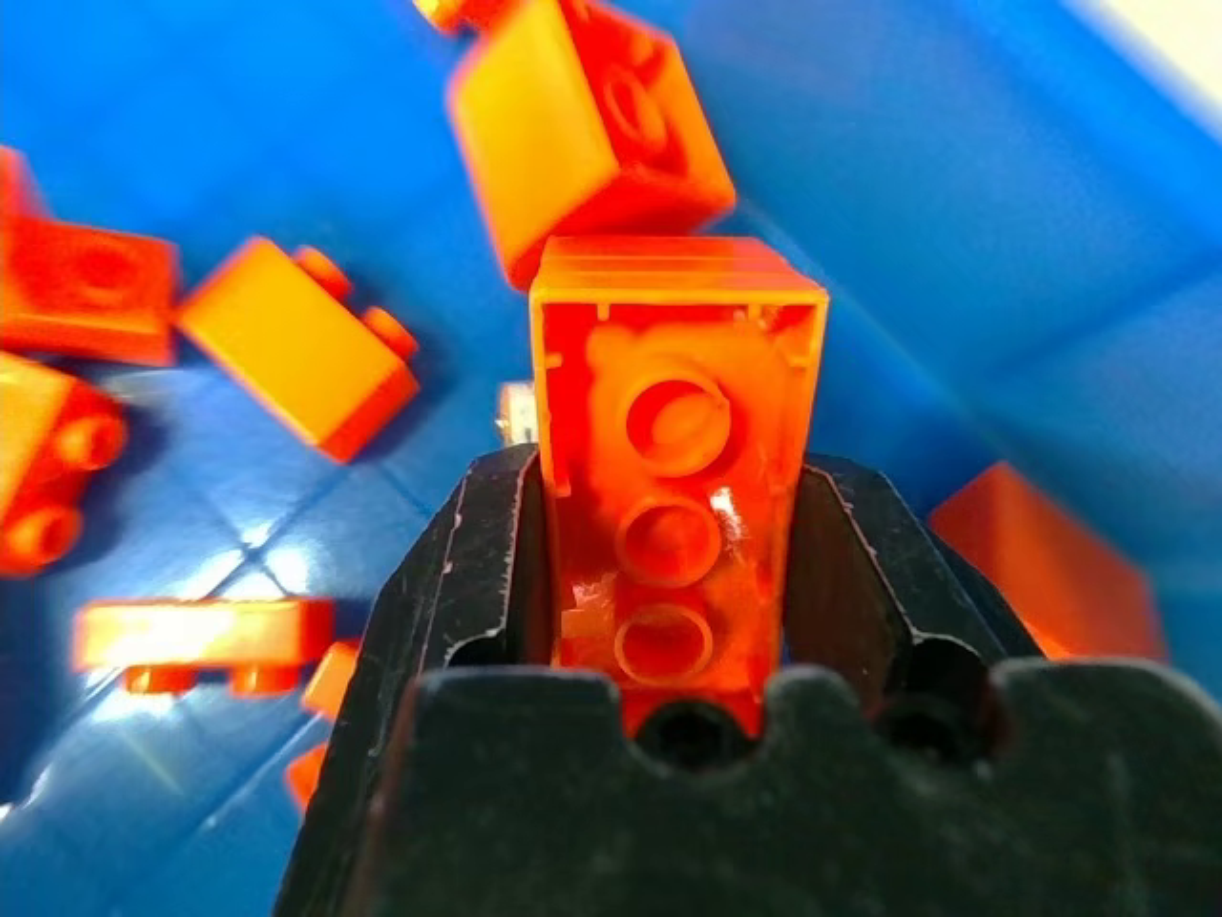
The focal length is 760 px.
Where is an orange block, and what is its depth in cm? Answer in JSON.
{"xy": [575, 109], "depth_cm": 10.5}
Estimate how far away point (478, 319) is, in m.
0.137
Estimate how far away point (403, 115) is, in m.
0.145
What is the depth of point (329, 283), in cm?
12.8
